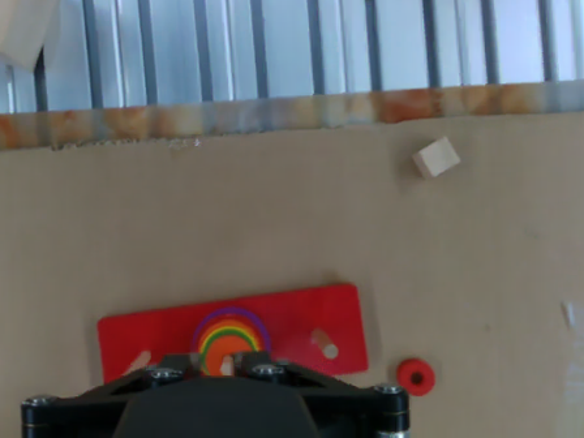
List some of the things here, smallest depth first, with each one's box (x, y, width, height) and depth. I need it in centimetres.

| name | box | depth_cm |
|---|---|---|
| small wooden cube | [413, 137, 47, 42] | 39.1 |
| red wooden peg board | [98, 284, 270, 98] | 39.9 |
| red ring | [396, 358, 39, 38] | 40.5 |

